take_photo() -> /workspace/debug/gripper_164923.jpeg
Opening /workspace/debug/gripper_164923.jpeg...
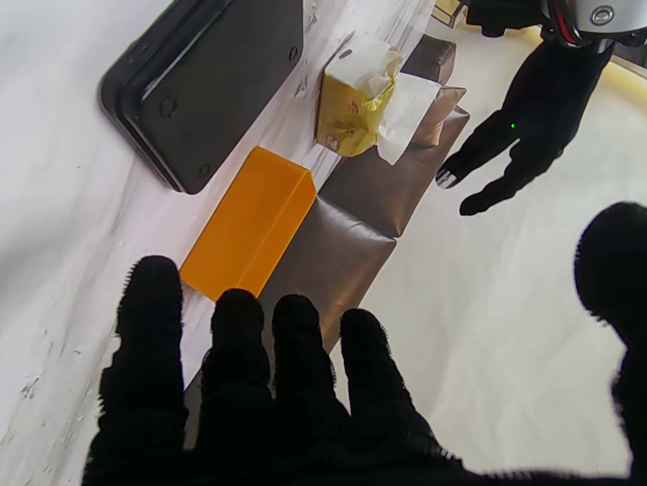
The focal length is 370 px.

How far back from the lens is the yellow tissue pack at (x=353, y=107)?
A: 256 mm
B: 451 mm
B: 451 mm
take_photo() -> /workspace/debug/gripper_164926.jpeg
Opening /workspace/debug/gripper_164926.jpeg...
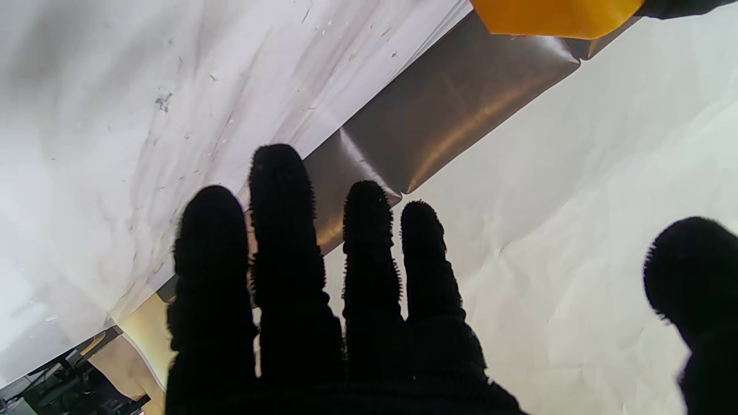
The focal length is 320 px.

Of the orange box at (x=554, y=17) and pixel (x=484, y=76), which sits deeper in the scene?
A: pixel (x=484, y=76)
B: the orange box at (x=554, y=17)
A: pixel (x=484, y=76)
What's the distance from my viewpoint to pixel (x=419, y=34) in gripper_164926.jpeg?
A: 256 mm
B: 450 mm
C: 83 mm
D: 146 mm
B: 450 mm
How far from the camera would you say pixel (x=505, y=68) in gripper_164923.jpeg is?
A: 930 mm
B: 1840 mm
A: 930 mm
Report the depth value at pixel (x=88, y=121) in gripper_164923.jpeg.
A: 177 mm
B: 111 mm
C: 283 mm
A: 177 mm
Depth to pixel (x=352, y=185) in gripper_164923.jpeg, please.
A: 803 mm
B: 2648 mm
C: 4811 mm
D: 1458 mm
A: 803 mm
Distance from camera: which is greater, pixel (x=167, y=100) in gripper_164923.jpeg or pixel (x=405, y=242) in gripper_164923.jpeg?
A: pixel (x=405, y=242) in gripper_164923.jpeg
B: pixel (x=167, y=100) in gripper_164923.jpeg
A: pixel (x=405, y=242) in gripper_164923.jpeg
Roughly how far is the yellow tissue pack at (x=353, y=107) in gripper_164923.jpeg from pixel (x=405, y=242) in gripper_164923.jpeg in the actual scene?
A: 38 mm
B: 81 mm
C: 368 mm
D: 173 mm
C: 368 mm
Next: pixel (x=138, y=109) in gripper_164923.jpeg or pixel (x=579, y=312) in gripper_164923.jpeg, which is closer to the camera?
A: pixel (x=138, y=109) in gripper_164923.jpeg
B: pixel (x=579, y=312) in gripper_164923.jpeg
A: pixel (x=138, y=109) in gripper_164923.jpeg
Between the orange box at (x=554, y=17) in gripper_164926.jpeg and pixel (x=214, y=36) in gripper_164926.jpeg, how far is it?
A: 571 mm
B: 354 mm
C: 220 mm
C: 220 mm
